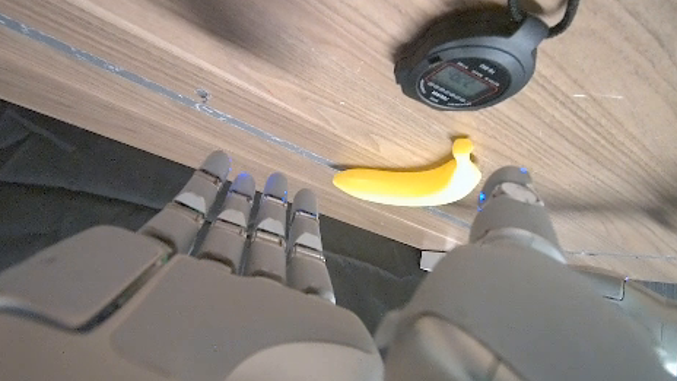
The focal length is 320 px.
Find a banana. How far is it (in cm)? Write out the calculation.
Position in the image: (438, 186)
Opposite edges: (357, 197), (475, 165)
Size in the image = √((475 - 357)² + (197 - 165)²) = 122 px
Real size ≈ 12.9 cm
Depth = focal length · real size / size in the image = 320 · 12.9 / 122 = 33.8 cm
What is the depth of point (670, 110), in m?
0.19
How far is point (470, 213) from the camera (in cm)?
46.4
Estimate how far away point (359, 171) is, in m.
0.38
